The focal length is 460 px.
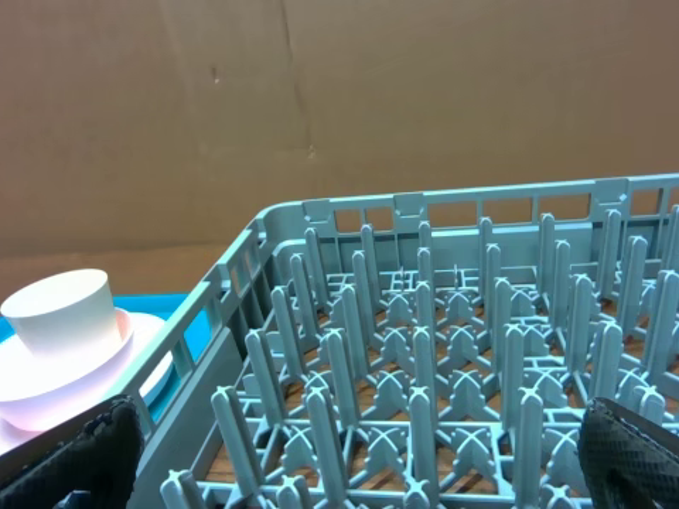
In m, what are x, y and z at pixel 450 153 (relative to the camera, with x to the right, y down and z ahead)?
(0.135, -0.123, 0.551)

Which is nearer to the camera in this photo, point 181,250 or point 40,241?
point 181,250

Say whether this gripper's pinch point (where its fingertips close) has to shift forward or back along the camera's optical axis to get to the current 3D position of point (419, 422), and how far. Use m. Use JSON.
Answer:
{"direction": "forward", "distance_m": 0.138}

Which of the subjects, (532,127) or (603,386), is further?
(532,127)

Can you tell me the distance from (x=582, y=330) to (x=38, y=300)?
1.344 ft

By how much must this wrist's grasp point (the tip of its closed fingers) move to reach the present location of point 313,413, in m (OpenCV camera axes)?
(-0.017, 0.047, 0.142)

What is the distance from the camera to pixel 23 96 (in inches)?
24.75

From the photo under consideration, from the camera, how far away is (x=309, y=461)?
0.293 m

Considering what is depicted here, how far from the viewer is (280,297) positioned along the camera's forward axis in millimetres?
354

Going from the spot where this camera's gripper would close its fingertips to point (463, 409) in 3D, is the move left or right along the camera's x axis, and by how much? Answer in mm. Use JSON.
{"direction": "right", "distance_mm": 80}

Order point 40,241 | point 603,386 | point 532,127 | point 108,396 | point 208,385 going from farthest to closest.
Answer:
1. point 40,241
2. point 532,127
3. point 208,385
4. point 603,386
5. point 108,396

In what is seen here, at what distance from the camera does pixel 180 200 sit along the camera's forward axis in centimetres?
65.3

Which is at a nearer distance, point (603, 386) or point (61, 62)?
point (603, 386)

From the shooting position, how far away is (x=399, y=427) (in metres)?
0.304

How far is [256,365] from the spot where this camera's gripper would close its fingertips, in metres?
0.217

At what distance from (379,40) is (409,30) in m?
0.034

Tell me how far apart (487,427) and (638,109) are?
415 millimetres

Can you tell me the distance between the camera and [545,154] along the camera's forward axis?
20.89 inches

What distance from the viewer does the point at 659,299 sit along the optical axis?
28.1 centimetres

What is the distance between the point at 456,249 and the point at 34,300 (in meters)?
0.368

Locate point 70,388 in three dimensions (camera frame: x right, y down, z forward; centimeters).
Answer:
(-19.4, 9.7, 33.8)

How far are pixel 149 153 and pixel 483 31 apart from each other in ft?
1.473

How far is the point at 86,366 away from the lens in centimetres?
35.2

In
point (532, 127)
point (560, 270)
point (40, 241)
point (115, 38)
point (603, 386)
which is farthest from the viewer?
point (40, 241)

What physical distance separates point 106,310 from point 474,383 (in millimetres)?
294

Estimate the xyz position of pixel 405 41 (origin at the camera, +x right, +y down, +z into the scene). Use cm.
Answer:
(7.4, -23.8, 50.7)

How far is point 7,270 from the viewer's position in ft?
2.337
